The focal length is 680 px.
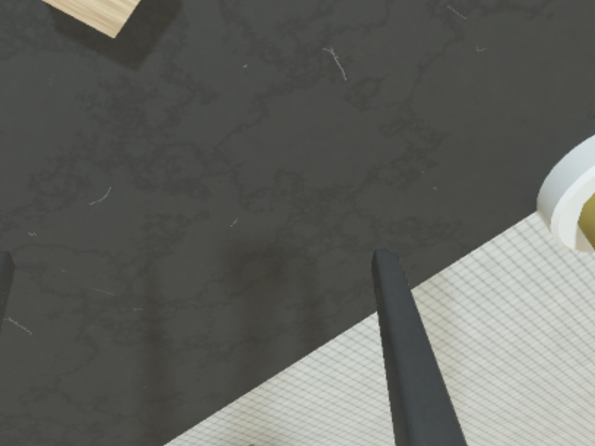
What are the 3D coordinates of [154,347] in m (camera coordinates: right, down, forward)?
(-0.092, 0.080, 0.433)

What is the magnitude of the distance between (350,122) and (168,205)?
101 mm

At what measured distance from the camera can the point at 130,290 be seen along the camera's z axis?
38.8 centimetres

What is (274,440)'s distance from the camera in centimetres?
204.3

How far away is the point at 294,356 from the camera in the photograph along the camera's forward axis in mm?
477

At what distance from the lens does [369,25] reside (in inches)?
11.68

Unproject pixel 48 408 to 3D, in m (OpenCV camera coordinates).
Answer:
(-0.170, 0.127, 0.458)

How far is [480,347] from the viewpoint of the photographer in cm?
189.9

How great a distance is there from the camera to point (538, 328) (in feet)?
6.206

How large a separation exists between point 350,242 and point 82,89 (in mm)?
181

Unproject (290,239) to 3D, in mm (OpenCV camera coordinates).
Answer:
(-4, 9, 386)

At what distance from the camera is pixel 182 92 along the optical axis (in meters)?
0.299

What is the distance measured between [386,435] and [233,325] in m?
1.873

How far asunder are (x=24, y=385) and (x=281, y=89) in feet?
0.876

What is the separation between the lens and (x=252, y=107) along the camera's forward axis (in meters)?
0.314

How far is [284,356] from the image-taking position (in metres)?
0.474
